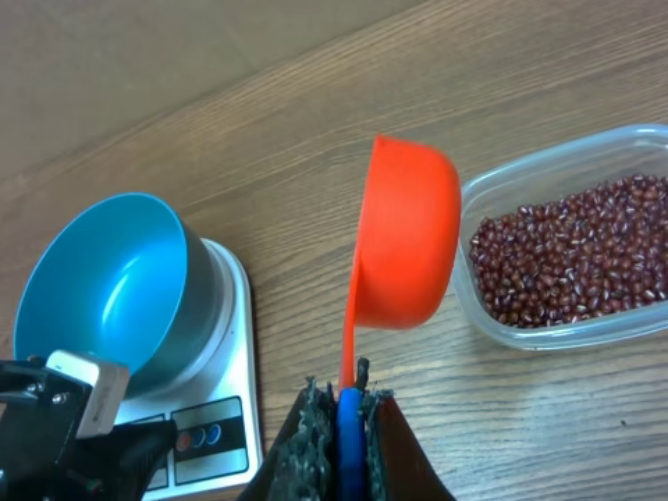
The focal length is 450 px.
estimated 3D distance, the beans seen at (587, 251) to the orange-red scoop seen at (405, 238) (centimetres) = 20.8
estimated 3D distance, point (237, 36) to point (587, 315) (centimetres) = 45.1
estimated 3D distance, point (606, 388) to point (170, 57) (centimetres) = 53.2
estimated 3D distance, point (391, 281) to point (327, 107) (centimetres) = 38.6
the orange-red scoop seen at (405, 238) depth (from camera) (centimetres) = 11.9
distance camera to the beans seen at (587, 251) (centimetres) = 27.3
